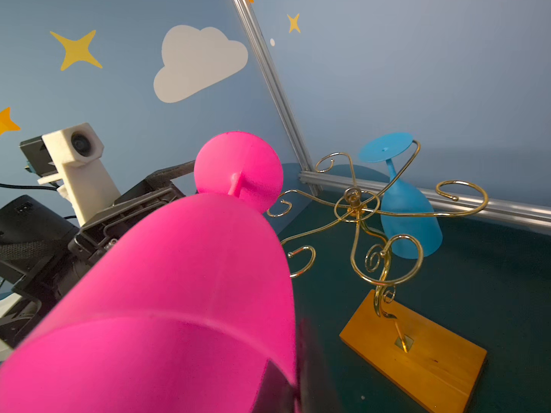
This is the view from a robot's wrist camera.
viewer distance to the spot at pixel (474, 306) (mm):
469
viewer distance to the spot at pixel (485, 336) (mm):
430
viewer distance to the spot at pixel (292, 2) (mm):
632
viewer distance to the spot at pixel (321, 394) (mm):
65
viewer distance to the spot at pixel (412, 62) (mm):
501
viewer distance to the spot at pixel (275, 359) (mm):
66
